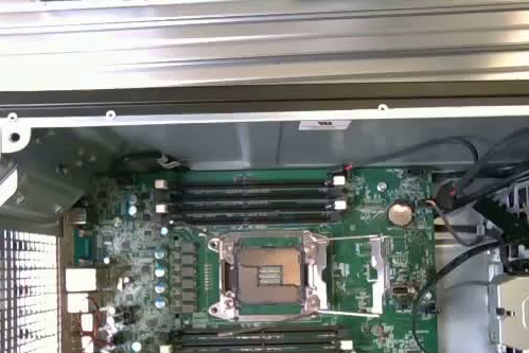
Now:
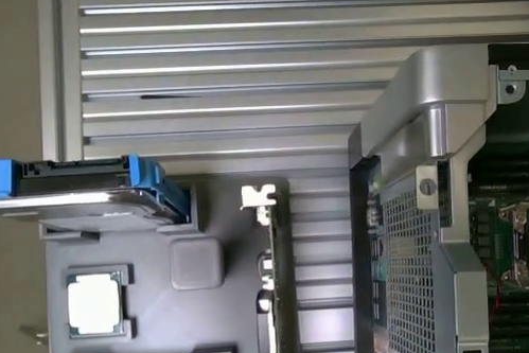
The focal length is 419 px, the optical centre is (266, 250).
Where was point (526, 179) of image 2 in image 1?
[239, 208]
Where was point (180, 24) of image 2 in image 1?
out of view
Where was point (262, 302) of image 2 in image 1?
out of view
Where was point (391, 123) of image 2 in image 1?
out of view
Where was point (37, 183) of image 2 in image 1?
out of view
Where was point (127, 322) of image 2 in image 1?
out of view
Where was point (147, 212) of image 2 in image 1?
out of view
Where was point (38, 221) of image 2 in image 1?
out of view
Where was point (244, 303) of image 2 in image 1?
out of view
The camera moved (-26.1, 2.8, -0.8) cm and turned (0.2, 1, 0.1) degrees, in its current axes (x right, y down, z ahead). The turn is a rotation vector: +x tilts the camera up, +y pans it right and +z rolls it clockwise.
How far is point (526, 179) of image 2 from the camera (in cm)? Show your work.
Same point in image 1: (239, 208)
Lens distortion: small
Without the rotation = (239, 208) rotated by (-0.2, -1, -0.1) degrees = (232, 209)
Shift in x = 232 − 526 = -294 px
Pixels from centre = 232 − 266 = -34 px
Depth = (focal length × move right − pixels from centre × move ahead) ÷ shift = (419 × (-26.1) − (-34) × (-0.8)) ÷ (-294) = (-10935.9 − 27.2) ÷ (-294) = -10963.1 ÷ (-294) = 37.3 cm
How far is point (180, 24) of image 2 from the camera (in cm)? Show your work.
Same point in image 1: out of view, so can't triangulate
Estimated depth ≈ 38.8 cm
